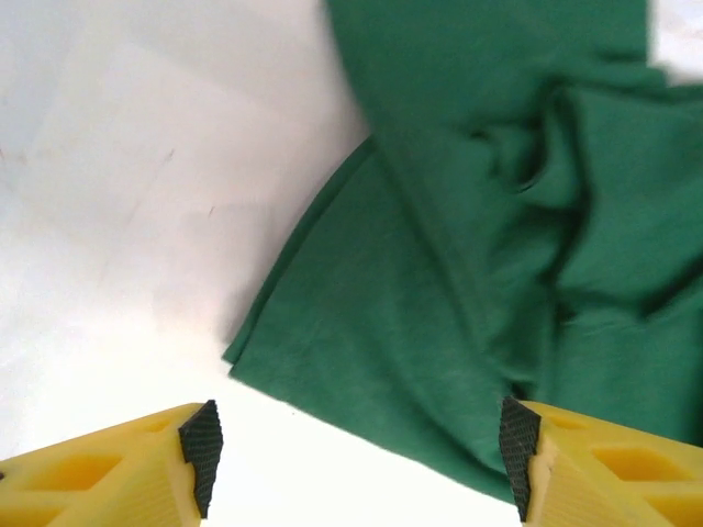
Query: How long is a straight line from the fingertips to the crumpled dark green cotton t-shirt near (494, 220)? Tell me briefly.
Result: My estimate: 10.5 cm.
